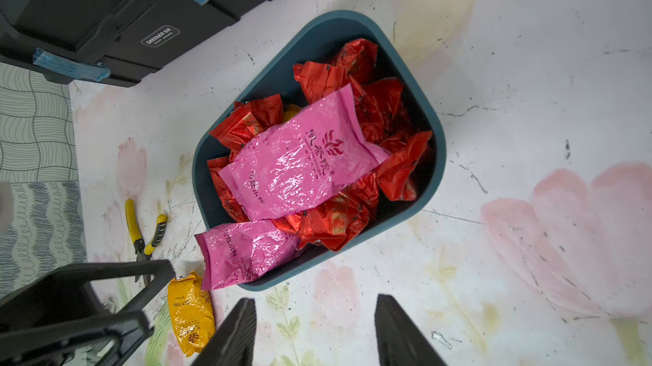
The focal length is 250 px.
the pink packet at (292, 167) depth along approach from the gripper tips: 9.7 centimeters.
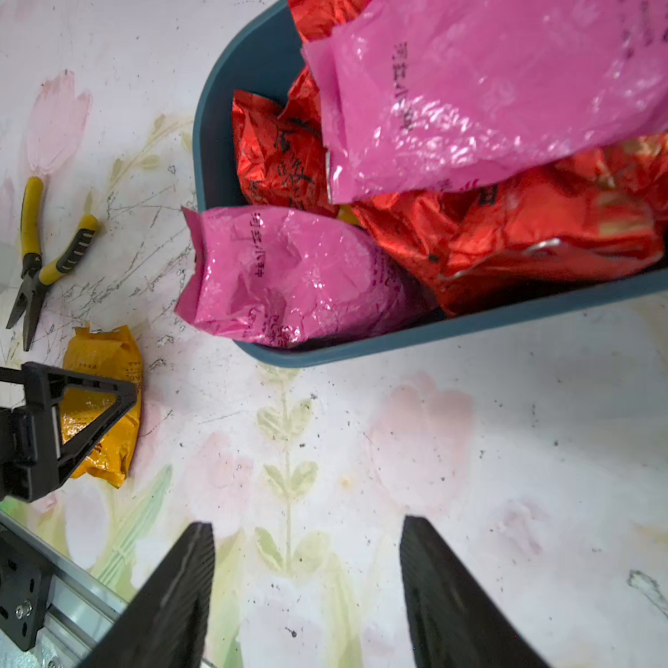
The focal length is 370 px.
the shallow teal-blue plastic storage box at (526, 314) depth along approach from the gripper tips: 5.1 centimeters.
